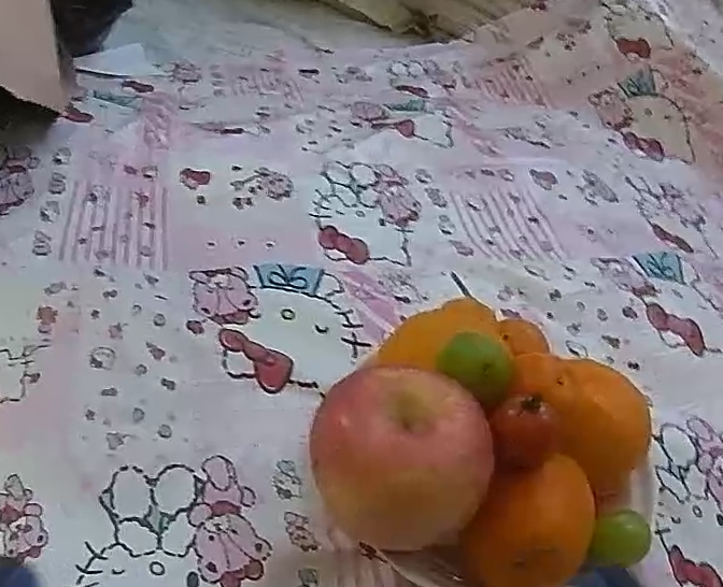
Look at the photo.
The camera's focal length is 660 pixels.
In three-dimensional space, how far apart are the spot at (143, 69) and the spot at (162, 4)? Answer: 40.3 centimeters
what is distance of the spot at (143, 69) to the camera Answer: 77.9 centimeters
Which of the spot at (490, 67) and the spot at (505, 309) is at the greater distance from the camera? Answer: the spot at (490, 67)
